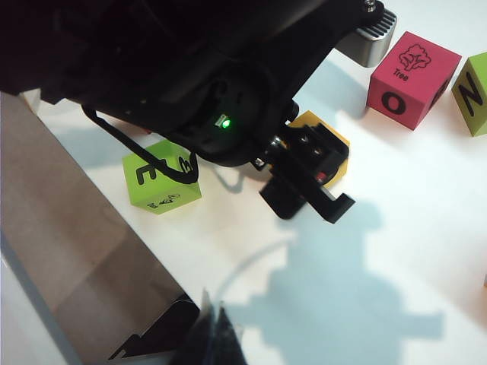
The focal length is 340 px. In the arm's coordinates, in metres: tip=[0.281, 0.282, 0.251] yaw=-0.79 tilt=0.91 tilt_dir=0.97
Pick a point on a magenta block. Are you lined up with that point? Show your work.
Magenta block: pixel (413, 75)
Where the gripper would land if lowered straight down: (300, 308)
Gap right in the picture ≈ 0.102 m
Gap up in the picture ≈ 0.180 m
Picture right, in the arm's axes = (cos(yaw), sin(yaw)) = (cos(-0.79), sin(-0.79)) = (0.704, -0.710)
Picture up, in the arm's axes = (-sin(yaw), cos(yaw)) = (0.710, 0.704)
Move = gap right * picture right + gap up * picture up = 0.102 * (0.704, -0.710) + 0.180 * (0.710, 0.704) = (0.200, 0.054) m
Target = tip + move = (0.281, 0.282) + (0.200, 0.054) = (0.481, 0.336) m
Length of the move = sqrt(0.200^2 + 0.054^2) = 0.207 m
Lined up (within 0.02 m)? 0.207 >= 0.02, so no
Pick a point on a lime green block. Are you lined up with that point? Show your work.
Lime green block: pixel (469, 89)
Where the gripper would land if lowered straight down: (300, 308)
Gap right in the picture ≈ 0.148 m
Gap up in the picture ≈ 0.175 m
Picture right, in the arm's axes = (cos(yaw), sin(yaw)) = (cos(-0.79), sin(-0.79)) = (0.704, -0.710)
Picture up, in the arm's axes = (-sin(yaw), cos(yaw)) = (0.710, 0.704)
Move = gap right * picture right + gap up * picture up = 0.148 * (0.704, -0.710) + 0.175 * (0.710, 0.704) = (0.228, 0.018) m
Target = tip + move = (0.281, 0.282) + (0.228, 0.018) = (0.509, 0.300) m
Length of the move = sqrt(0.228^2 + 0.018^2) = 0.229 m
Lined up (within 0.02 m)? 0.229 >= 0.02, so no
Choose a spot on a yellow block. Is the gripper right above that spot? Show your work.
Yellow block: pixel (308, 117)
Where the gripper would land if lowered straight down: (300, 308)
Gap right in the picture ≈ 0.018 m
Gap up in the picture ≈ 0.149 m
Picture right, in the arm's axes = (cos(yaw), sin(yaw)) = (cos(-0.79), sin(-0.79)) = (0.704, -0.710)
Picture up, in the arm's axes = (-sin(yaw), cos(yaw)) = (0.710, 0.704)
Move = gap right * picture right + gap up * picture up = 0.018 * (0.704, -0.710) + 0.149 * (0.710, 0.704) = (0.118, 0.092) m
Target = tip + move = (0.281, 0.282) + (0.118, 0.092) = (0.399, 0.374) m
Length of the move = sqrt(0.118^2 + 0.092^2) = 0.150 m
Lined up (within 0.02 m)? 0.150 >= 0.02, so no
